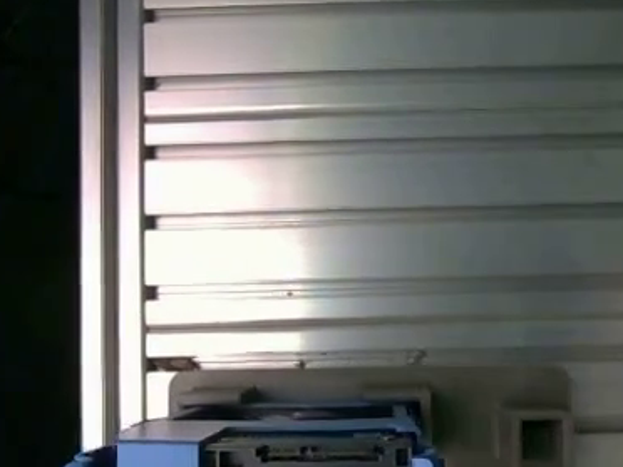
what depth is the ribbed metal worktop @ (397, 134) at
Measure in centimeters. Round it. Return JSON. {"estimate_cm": 37}
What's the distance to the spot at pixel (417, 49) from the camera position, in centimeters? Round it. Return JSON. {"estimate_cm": 38}
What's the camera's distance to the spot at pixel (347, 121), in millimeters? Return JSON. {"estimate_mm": 378}
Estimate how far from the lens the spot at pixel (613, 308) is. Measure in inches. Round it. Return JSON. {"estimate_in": 14}
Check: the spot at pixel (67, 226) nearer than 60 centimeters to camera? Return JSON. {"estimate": false}
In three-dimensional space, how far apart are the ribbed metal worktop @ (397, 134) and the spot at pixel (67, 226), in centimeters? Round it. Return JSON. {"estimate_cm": 100}
